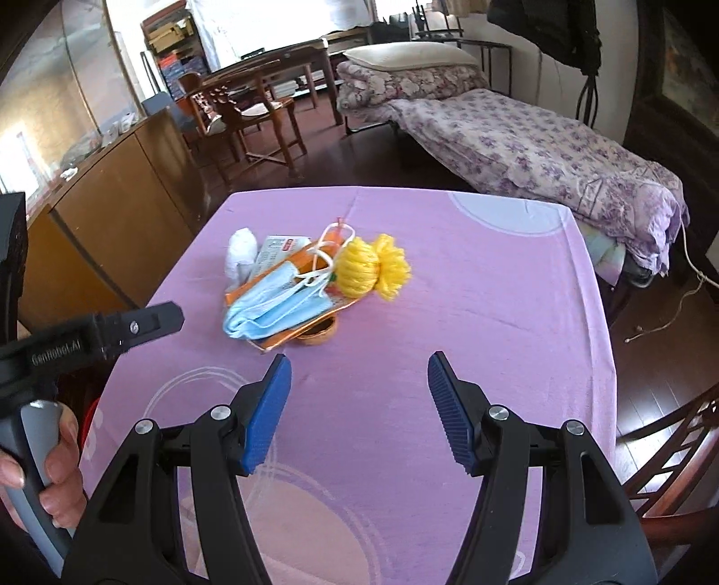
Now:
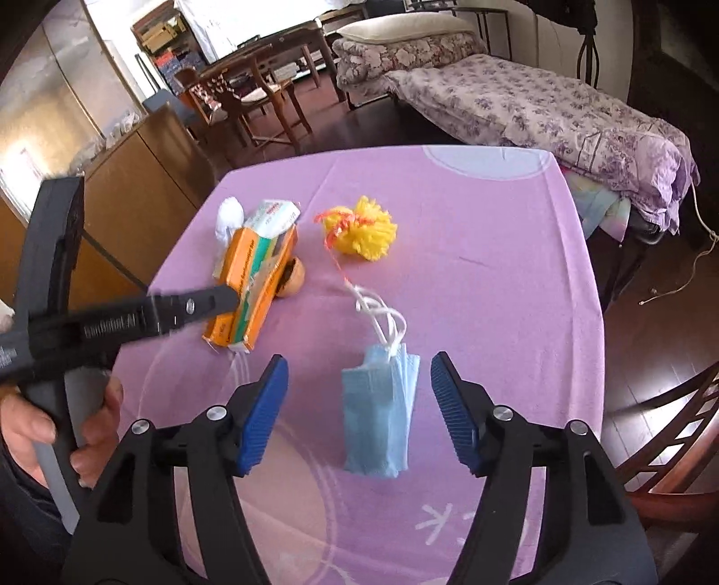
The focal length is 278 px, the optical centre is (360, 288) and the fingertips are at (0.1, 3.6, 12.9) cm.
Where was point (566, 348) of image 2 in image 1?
[587, 404]
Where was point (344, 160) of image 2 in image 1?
[365, 198]
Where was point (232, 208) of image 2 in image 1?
[245, 242]
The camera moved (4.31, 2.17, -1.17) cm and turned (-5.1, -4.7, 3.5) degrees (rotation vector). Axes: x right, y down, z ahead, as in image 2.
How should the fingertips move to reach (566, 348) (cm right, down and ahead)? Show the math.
Match in image 1: (587, 404)
Lens distortion: too large to triangulate
Depth by eye ≈ 13.8 cm
Right of the camera ≈ 13.2 cm
Down from the camera ≈ 3.9 cm
From the fingertips = (right, down, depth) - fingertips = (13.2, 3.9, 13.8) - (0.1, 3.6, 12.9) = (13.1, 0.3, 0.9) cm
If I closed now, would that point be between the fingertips? no
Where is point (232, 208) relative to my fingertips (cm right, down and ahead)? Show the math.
Match in image 1: (245, 242)
Lens distortion: too large to triangulate
Depth by eye ≈ 25.9 cm
Right of the camera ≈ -13.3 cm
Down from the camera ≈ -8.3 cm
From the fingertips = (right, down, depth) - fingertips = (-13.3, -8.3, 25.9) - (0.1, 3.6, 12.9) = (-13.4, -11.9, 13.0) cm
If I closed now, would that point be between the fingertips? no
